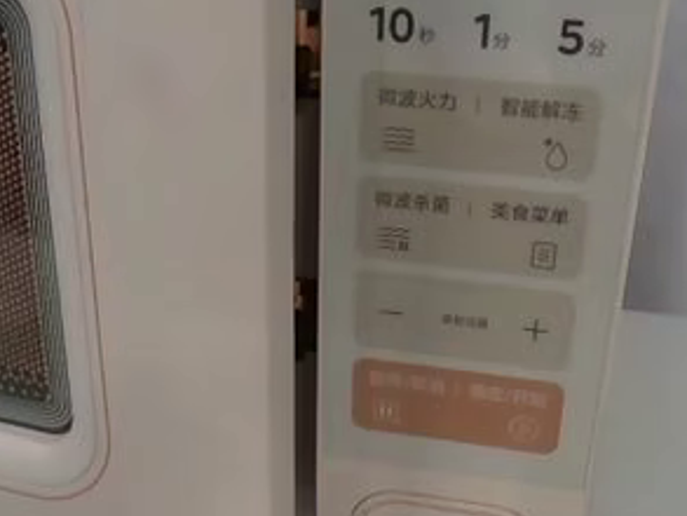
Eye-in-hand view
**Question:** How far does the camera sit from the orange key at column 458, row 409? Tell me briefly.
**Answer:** Close to 10.2 inches.

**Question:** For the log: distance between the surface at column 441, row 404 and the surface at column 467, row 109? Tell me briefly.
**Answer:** 3.3 inches

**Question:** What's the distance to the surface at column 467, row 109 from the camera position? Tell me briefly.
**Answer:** Around 9.0 inches.

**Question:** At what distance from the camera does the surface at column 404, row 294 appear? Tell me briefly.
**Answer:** Somewhere near 9.8 inches.

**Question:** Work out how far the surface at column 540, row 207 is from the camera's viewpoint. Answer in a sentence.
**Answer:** The camera is 9.2 inches from the surface at column 540, row 207.

